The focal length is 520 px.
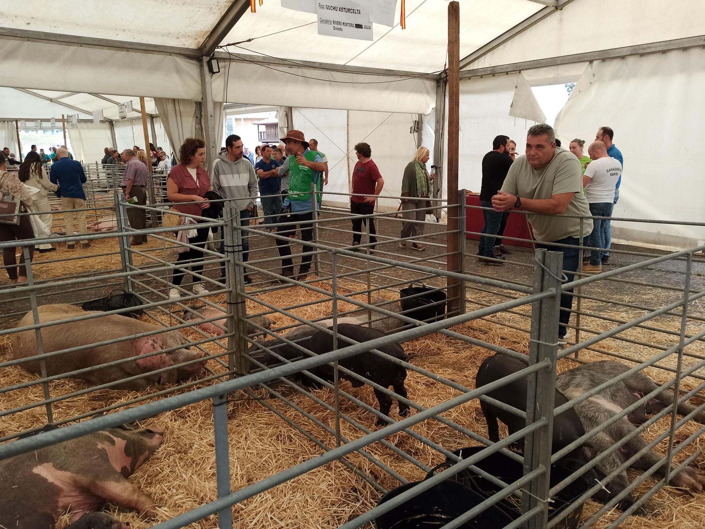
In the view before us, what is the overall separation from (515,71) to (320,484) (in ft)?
31.4

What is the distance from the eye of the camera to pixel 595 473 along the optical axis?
241 cm

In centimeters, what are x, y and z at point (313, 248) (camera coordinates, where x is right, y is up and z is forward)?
(-57, 23, 759)

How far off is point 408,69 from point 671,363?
8.16 meters

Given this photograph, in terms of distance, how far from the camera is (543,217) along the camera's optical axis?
4.24m

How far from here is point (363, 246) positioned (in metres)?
4.04

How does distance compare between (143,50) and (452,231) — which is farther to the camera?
(143,50)

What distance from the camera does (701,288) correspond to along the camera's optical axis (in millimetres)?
5430

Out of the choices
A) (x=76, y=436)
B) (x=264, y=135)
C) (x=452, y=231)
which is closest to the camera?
(x=76, y=436)

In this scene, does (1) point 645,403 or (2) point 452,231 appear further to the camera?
(2) point 452,231

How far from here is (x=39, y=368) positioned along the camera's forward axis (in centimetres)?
416

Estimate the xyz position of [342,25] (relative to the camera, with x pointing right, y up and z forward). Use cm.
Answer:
(-12, 280, 601)

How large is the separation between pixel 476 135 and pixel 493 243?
4623mm

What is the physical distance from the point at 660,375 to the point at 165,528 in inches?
163

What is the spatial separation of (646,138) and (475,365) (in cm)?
657

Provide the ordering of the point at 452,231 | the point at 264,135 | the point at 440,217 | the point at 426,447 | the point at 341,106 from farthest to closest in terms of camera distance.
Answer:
1. the point at 264,135
2. the point at 440,217
3. the point at 341,106
4. the point at 452,231
5. the point at 426,447

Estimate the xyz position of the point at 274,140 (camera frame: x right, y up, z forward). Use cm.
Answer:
(-344, 547, 2273)

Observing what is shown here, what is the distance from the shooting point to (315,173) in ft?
23.7

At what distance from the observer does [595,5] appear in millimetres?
8922

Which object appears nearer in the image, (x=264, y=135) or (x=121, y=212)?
(x=121, y=212)

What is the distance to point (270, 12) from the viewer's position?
7.61 meters

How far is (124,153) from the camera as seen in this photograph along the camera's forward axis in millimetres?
11110

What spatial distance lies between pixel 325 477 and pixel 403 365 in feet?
3.35
